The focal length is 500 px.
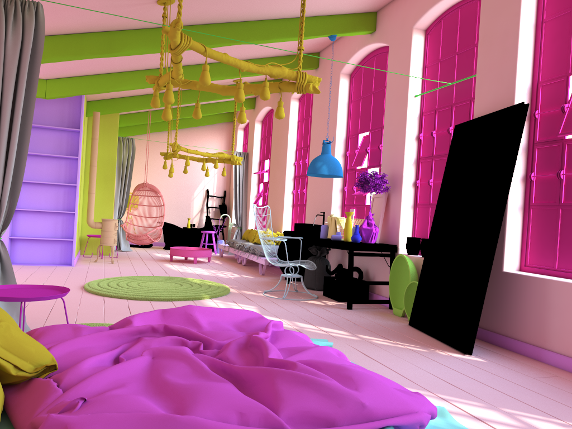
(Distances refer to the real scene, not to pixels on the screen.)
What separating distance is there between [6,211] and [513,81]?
467 centimetres

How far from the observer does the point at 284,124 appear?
10679 millimetres

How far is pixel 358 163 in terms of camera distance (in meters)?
7.72

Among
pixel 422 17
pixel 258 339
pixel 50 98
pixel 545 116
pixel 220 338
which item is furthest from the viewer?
pixel 50 98

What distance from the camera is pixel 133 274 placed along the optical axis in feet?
26.2

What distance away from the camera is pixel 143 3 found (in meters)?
5.27

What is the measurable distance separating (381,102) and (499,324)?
3.86m

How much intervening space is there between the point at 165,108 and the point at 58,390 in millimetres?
3406

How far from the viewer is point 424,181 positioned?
624 cm

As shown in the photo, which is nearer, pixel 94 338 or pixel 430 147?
pixel 94 338

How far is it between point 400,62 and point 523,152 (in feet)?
7.98

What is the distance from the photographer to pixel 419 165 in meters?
6.35

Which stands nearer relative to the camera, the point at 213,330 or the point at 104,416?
the point at 104,416

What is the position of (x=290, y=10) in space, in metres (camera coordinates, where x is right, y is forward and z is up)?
(0.05, 6.39, 2.71)

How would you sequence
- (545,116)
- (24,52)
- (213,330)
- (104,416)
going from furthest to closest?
(545,116)
(24,52)
(213,330)
(104,416)

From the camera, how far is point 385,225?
21.8 feet

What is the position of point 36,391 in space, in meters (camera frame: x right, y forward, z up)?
(-0.97, 1.93, -0.67)

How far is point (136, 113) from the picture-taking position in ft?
38.9

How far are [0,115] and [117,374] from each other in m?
3.01

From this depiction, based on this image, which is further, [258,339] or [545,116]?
[545,116]

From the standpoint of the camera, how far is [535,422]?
9.32 ft

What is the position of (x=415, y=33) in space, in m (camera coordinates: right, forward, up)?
(1.65, 6.31, 2.38)

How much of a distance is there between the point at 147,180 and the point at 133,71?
254 inches
